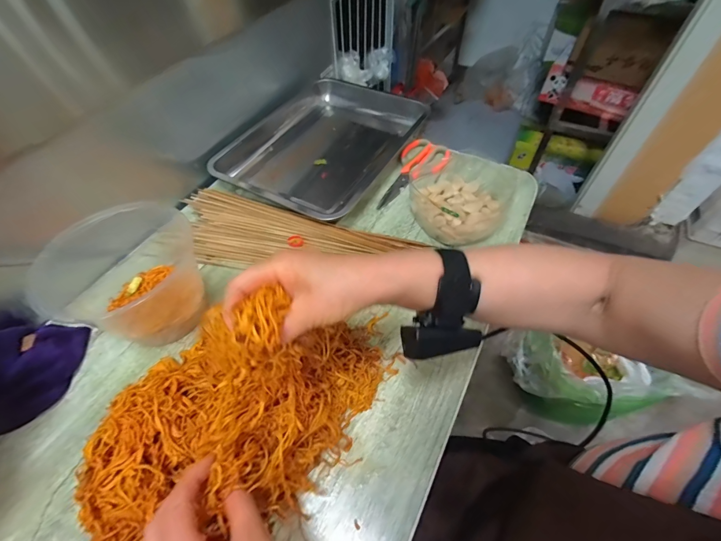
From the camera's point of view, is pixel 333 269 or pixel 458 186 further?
pixel 458 186

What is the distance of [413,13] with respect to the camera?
4.670 feet

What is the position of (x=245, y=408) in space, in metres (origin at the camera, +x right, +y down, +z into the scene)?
(-0.118, 0.140, 0.347)

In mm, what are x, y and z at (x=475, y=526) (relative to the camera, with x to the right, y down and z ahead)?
(114, 252, 335)

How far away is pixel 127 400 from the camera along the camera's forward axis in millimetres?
351

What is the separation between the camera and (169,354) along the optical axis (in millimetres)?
441

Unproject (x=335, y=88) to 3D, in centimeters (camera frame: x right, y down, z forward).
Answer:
(-5.8, -42.2, 78.9)

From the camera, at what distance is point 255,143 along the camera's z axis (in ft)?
2.705

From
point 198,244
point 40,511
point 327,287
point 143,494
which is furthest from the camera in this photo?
point 198,244

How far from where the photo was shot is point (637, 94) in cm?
127.5

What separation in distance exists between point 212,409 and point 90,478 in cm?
11.2

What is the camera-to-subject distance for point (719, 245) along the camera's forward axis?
1.210m

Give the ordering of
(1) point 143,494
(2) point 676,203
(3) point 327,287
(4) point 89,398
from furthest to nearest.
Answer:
1. (2) point 676,203
2. (4) point 89,398
3. (1) point 143,494
4. (3) point 327,287

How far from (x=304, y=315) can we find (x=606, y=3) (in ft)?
5.002

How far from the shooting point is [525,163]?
167.6 centimetres

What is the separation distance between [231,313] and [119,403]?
0.688 feet

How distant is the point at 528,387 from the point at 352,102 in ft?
2.491

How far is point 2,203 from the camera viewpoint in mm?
583

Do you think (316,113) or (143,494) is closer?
(143,494)

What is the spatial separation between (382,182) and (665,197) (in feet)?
3.584

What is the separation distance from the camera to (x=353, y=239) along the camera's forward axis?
20.75 inches

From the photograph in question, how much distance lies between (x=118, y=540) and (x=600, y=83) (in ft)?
6.016
